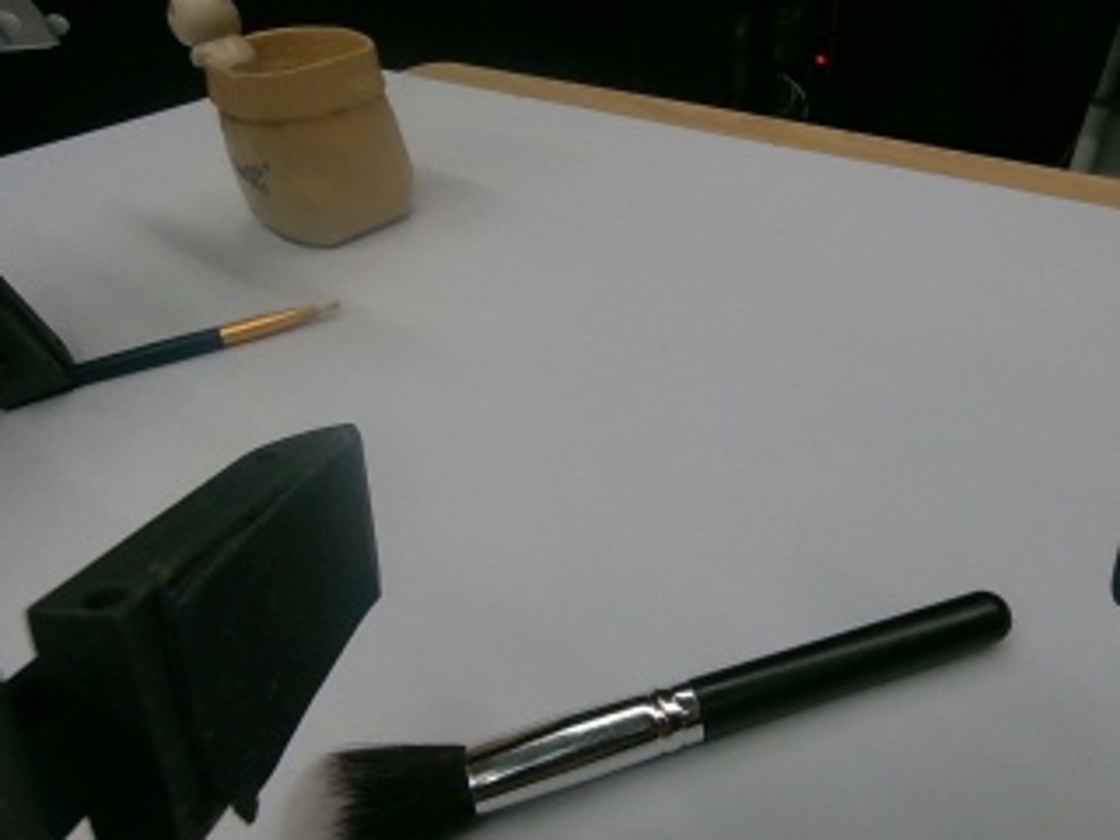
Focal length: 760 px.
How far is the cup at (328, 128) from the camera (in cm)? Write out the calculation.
Physical size: about 7.3 cm
Endpoints: (229, 160), (389, 110)
Size in pixels = sqrt((389 - 229)^2 + (160 - 110)^2) = 168 px
Depth = focal length * physical size / size in pixels = 760 * 7.3 / 168 = 33.0 cm
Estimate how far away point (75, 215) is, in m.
0.38
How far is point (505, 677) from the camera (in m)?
0.17
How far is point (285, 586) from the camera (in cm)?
7.1
